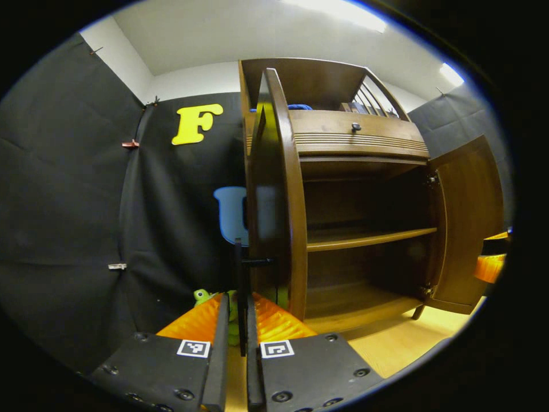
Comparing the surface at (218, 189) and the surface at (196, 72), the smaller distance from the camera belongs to the surface at (218, 189).
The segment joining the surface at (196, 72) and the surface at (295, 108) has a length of 123.0 cm.
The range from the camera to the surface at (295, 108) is 47.6 cm.
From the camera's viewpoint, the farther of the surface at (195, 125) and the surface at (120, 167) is the surface at (195, 125).
